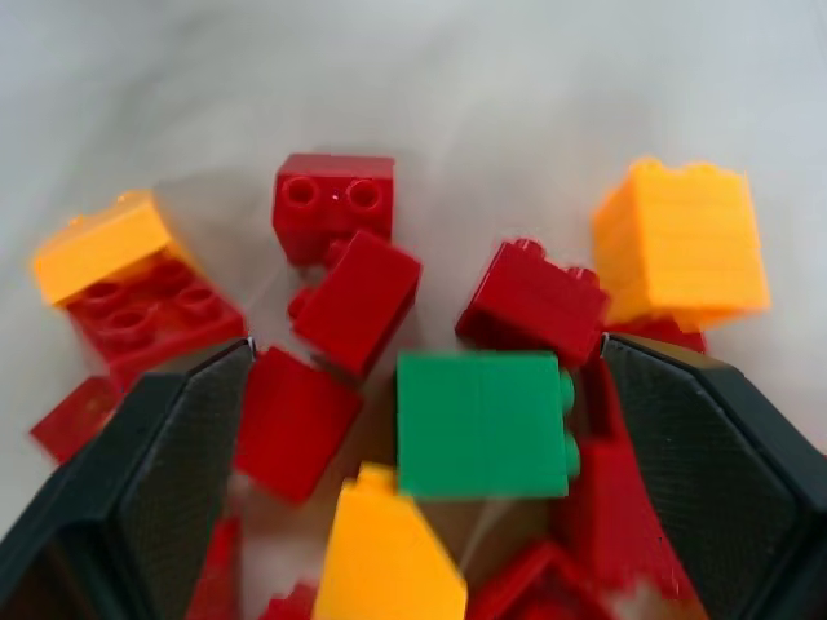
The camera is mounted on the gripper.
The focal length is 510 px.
Input: Before I do anything, I need to know how wide the green block at (483, 425) is.
Output: 3.6 cm
Input: Quick one: depth of the green block at (483, 425)?
Output: 10.9 cm
